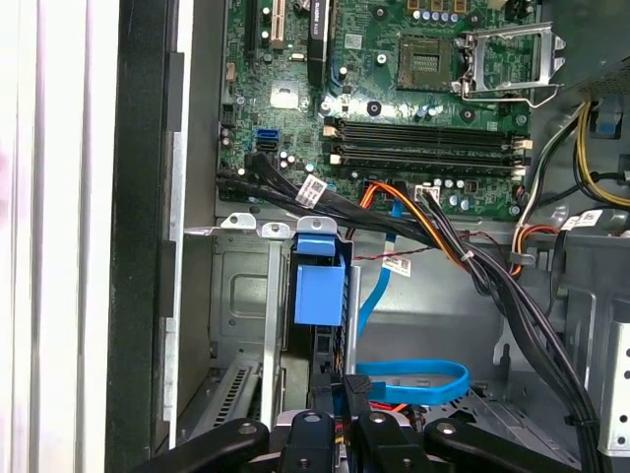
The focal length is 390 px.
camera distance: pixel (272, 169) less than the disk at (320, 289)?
Nope.
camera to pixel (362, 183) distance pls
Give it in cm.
Approx. 30.2cm.
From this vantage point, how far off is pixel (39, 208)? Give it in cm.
Approx. 32.9cm.
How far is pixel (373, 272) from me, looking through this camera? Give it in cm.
Approx. 33.4cm.
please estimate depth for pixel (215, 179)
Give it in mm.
Approx. 305mm.
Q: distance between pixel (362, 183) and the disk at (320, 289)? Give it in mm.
Approx. 148mm.
